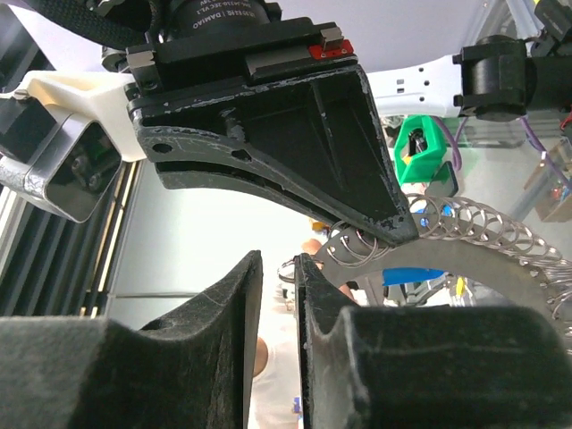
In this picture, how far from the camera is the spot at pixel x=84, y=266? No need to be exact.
106 inches
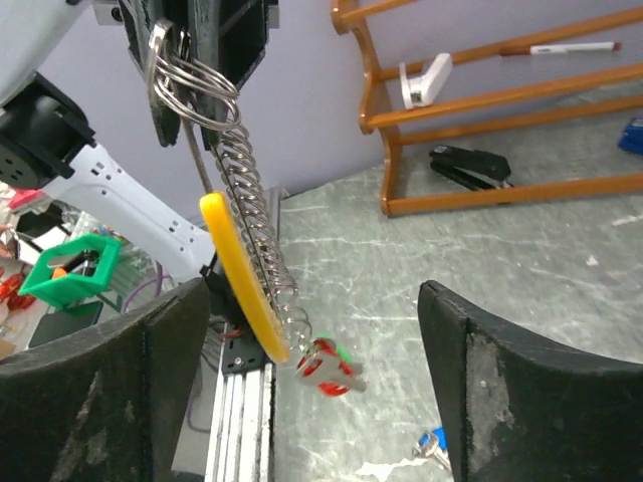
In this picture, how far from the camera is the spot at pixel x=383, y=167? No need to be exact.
30 inches
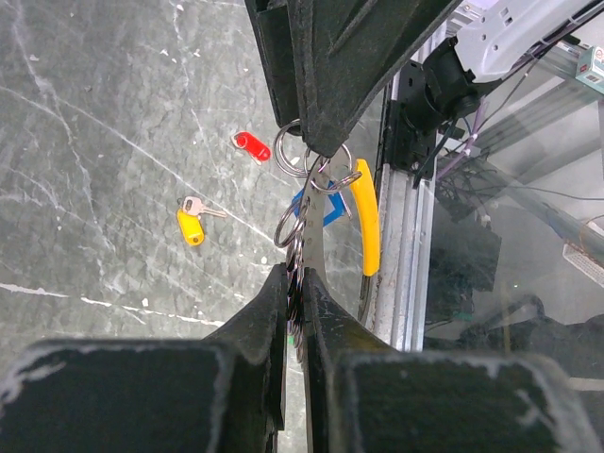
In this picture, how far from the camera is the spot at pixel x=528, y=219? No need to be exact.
25 inches
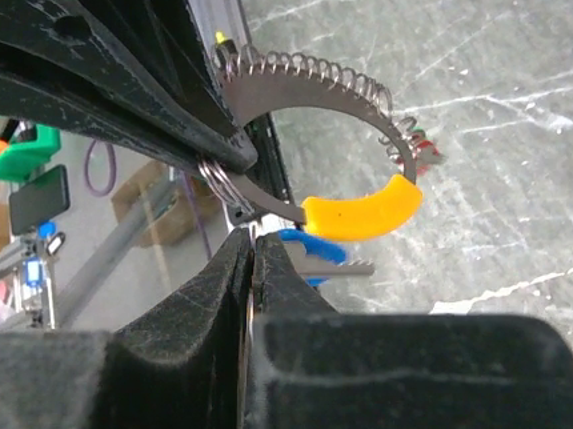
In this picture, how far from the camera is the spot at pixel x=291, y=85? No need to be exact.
9 inches
